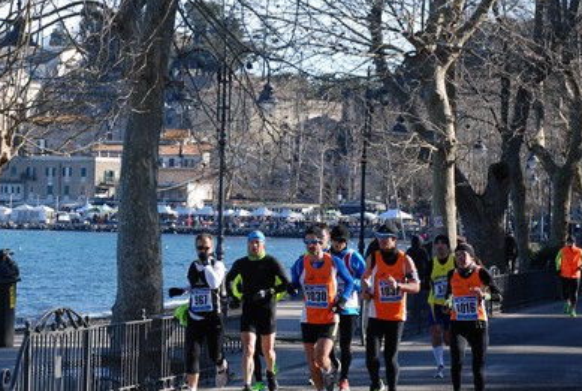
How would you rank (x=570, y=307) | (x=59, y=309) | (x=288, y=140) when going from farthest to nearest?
(x=570, y=307) → (x=288, y=140) → (x=59, y=309)

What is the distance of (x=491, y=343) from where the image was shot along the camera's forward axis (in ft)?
79.6

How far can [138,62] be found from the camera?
18672 mm

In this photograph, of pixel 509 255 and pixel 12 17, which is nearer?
pixel 12 17

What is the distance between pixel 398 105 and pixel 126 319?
1281 cm

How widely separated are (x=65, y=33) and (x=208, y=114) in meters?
3.74

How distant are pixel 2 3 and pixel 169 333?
4.51m

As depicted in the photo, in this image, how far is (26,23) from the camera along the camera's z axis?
14550 millimetres

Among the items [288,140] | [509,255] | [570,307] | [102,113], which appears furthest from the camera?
[509,255]

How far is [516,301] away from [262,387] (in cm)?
2053

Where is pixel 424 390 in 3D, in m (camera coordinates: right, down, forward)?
(1.66, 2.43, 16.98)

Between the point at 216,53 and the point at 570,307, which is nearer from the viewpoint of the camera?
the point at 216,53

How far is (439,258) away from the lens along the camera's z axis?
57.8 ft

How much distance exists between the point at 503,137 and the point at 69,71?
75.3 ft

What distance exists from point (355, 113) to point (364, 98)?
426 inches

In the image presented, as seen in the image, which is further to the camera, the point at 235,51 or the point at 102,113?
the point at 235,51

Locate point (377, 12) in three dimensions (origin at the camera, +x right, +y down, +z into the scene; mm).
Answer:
(1589, -3343, 24735)

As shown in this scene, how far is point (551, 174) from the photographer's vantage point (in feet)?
143

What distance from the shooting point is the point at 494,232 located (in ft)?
124

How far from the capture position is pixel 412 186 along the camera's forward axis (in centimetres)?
5576

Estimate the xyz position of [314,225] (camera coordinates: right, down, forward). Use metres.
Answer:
(0.29, 0.36, 16.31)

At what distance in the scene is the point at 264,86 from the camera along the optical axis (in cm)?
2243

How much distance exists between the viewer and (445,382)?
17.8 metres
